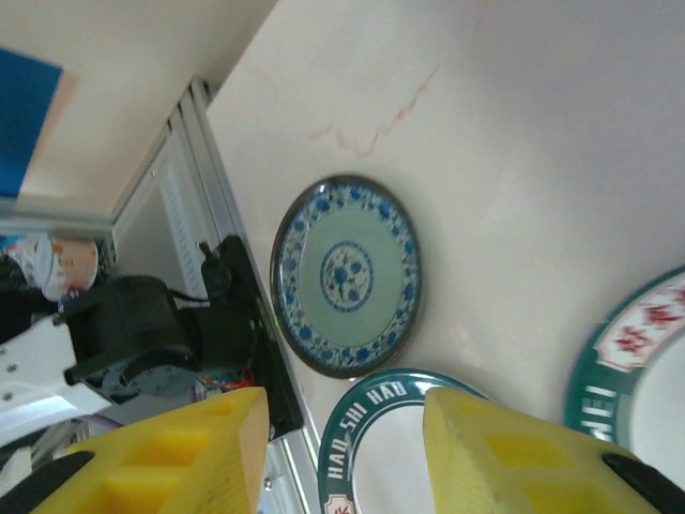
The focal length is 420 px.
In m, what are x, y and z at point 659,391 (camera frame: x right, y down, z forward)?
(0.144, 0.061, 0.188)

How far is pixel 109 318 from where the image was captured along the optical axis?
0.965 ft

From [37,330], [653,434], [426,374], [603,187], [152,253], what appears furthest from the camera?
[152,253]

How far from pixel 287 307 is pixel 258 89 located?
21.7cm

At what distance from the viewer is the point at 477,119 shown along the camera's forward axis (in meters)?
0.258

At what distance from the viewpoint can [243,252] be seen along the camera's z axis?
411 mm

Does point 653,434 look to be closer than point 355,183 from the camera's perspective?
Yes

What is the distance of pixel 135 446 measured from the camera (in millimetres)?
66

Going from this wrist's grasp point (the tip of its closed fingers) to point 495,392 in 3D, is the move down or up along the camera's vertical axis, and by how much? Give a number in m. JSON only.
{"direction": "down", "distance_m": 0.045}

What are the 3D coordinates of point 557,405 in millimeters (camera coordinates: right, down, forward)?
(115, 78, 221)

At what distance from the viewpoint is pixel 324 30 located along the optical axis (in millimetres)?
352

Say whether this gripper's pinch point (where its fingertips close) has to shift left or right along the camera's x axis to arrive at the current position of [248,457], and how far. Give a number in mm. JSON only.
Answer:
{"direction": "left", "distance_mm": 18}

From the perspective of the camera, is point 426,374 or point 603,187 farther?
point 426,374

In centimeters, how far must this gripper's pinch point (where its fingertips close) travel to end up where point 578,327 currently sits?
17.1

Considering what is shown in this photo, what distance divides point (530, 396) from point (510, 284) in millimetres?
63

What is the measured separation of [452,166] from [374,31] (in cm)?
13.0

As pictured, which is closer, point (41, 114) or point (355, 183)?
point (355, 183)

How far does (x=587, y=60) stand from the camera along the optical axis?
0.219 m

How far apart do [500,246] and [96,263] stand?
0.603 m

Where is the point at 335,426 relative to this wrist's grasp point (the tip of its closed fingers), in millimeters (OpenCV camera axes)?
(-5, 90, 211)

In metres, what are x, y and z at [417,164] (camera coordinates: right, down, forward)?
(0.052, -0.063, 0.285)

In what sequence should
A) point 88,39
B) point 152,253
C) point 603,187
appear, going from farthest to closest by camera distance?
point 152,253
point 88,39
point 603,187

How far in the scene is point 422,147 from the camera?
0.284 meters

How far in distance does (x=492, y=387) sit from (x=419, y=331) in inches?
2.24

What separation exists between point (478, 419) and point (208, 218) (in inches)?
16.90

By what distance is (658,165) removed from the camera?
196 millimetres

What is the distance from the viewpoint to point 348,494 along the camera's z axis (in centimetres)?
30.3
